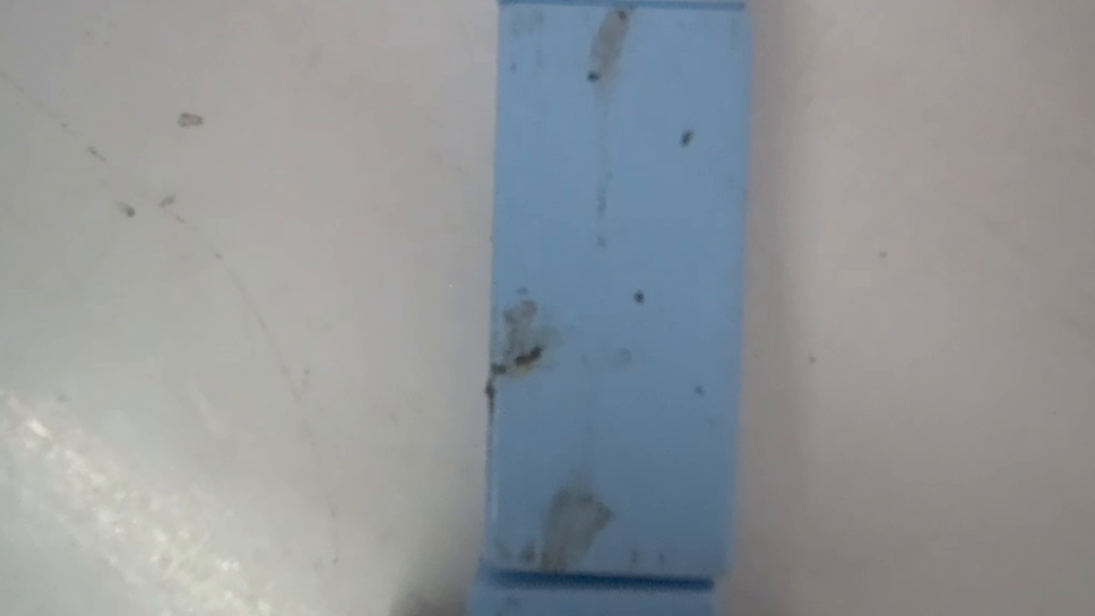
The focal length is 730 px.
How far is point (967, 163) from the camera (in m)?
0.095
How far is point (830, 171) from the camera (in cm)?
9.5
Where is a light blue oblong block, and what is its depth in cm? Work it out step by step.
Pixel: (623, 85)
Edge pixels: (492, 287), (742, 295)
Span in pixels = √((742 − 492)² + (295 − 287)²) = 250 px
Real span ≈ 2.8 cm
Depth = focal length × real span ÷ span in pixels = 730 × 2.8 ÷ 250 = 8.2 cm
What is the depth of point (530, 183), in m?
0.082
